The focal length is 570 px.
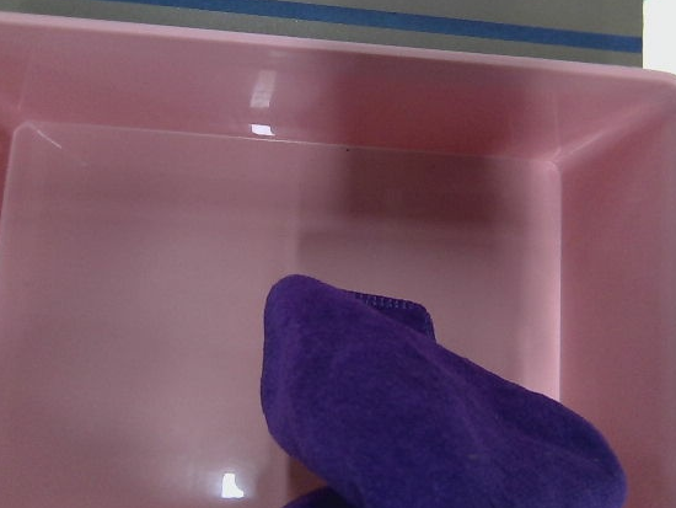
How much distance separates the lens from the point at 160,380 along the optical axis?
0.302 meters

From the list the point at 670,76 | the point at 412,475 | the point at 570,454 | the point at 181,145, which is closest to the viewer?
the point at 412,475

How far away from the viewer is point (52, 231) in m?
0.305

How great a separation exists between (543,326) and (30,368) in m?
0.276

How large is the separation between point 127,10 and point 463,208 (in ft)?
0.725

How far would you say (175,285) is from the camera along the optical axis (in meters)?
0.307

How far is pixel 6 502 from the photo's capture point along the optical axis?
0.292 metres

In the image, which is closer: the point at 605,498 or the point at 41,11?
the point at 605,498

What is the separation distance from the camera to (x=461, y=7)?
0.332m

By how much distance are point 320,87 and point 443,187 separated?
104mm

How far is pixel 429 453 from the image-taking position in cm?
14.7

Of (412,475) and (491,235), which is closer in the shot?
(412,475)

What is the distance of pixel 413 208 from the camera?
1.043 ft

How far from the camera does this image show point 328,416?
0.160m

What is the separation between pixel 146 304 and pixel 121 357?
0.099 ft

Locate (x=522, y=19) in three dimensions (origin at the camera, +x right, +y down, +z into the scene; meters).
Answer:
(0.111, -0.141, 0.334)

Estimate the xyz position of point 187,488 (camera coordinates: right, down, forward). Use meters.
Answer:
(-0.077, 0.121, 0.298)

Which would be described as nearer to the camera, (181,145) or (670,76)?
(670,76)

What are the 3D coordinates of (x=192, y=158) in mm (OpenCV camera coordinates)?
(-80, -53, 313)

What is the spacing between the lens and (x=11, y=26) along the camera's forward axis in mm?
211

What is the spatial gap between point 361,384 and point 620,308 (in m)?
0.165

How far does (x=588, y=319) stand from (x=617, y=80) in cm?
12.6

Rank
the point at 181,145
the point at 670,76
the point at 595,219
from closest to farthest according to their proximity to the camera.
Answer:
the point at 670,76, the point at 595,219, the point at 181,145
